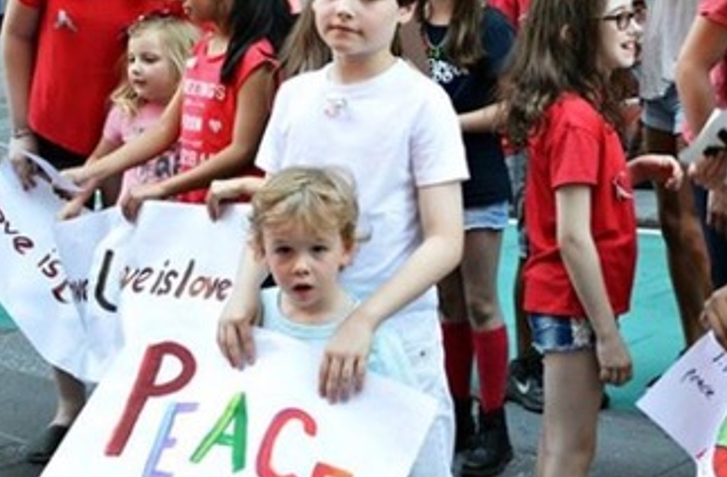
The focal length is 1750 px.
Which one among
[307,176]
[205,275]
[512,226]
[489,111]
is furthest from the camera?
[512,226]

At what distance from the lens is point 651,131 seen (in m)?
6.46

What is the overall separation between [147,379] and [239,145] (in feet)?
3.32

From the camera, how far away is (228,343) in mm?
3406

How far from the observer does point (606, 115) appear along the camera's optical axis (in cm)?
413

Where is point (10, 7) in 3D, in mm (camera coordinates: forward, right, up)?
(5425, -1103, 721)

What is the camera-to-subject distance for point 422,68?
15.2 feet

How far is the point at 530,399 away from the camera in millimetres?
5948

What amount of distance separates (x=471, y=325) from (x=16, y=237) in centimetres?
141

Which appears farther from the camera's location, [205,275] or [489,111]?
[489,111]

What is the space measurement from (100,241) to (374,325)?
184cm

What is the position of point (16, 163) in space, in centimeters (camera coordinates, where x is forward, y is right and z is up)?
(528, -106, 23)

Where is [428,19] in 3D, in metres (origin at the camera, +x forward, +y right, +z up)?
(5.06, 0.19, 0.63)

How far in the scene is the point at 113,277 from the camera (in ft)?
15.5

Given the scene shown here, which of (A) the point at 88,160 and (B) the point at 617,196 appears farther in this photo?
(A) the point at 88,160

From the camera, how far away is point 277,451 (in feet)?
10.7

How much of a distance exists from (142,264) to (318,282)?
3.39 feet

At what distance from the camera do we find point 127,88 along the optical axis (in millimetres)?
5082

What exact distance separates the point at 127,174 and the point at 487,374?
47.6 inches

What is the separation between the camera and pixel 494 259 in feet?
16.9

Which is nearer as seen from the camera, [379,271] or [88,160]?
[379,271]

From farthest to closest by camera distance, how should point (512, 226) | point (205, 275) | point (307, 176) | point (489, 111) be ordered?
point (512, 226) > point (489, 111) > point (205, 275) > point (307, 176)

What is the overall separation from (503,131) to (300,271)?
1.17 metres
